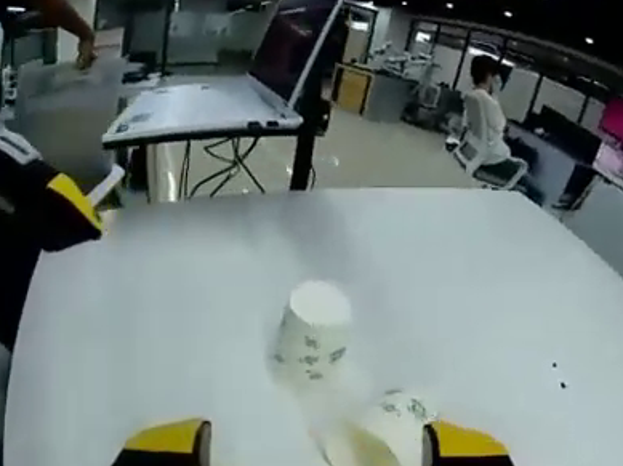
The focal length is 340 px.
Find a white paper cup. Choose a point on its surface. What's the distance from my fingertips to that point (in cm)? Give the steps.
Where the fingertips would meet: pixel (341, 399), depth ~ 12.8 cm
White paper cup: pixel (314, 335), depth ~ 25.2 cm
Forward = object depth - fingertip depth = 25.2 - 12.8 = 12.4 cm
Right of the fingertips ~ -1.0 cm
Down from the fingertips ~ 0.1 cm
Distance = sqrt(forward**2 + right**2 + down**2) = sqrt(12.4**2 + (-1.0)**2 + 0.1**2) = 12.4 cm
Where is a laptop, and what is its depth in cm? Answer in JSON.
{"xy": [253, 103], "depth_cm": 49.2}
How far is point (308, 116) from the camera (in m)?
0.570
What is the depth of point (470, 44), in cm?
397.4
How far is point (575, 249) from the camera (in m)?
0.694
